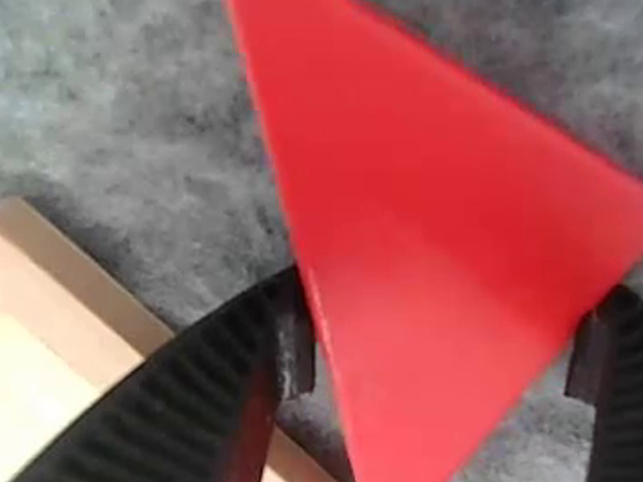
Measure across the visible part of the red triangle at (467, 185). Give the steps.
Real size ≈ 4.0 cm
Opposite edges: (291, 233), (592, 152)
Size in the image = √((592 − 291)² + (233 − 152)²) = 312 px
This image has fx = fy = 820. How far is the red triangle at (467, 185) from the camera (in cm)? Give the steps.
Depth = focal length × real size ÷ size in the image = 820 × 4.0 ÷ 312 = 10.5 cm
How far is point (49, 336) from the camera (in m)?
0.122
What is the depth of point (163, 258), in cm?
12.4
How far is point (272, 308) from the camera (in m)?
0.111
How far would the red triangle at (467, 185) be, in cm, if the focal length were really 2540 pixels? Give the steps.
Depth = focal length × real size ÷ size in the image = 2540 × 4.0 ÷ 312 = 32.6 cm
